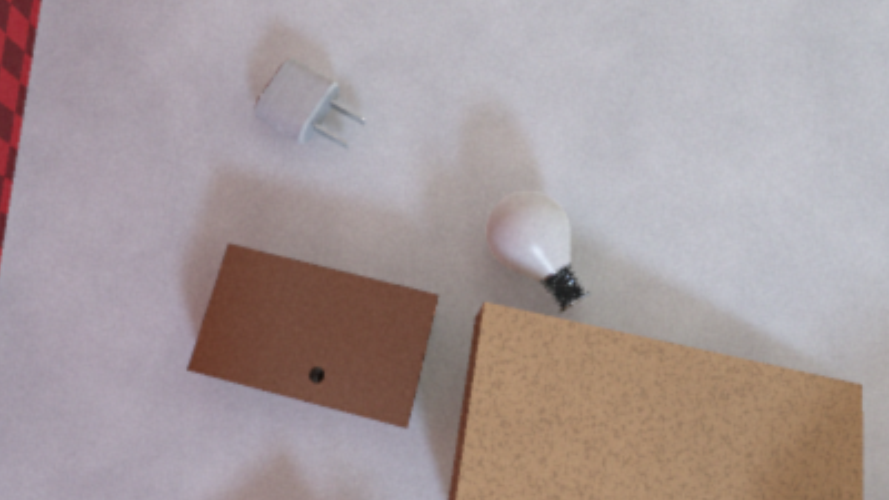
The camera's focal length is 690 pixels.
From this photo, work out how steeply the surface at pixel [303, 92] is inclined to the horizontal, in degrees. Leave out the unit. 0
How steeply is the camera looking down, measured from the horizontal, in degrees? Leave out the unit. 77
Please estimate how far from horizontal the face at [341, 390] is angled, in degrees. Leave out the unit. 0
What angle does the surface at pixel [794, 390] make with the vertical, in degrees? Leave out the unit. 75
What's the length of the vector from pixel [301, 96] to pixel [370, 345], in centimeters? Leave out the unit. 10.7
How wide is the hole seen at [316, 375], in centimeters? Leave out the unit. 0.6
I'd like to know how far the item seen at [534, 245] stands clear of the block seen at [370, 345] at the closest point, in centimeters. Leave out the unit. 2.7
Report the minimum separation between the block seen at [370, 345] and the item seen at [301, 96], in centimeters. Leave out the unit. 5.1
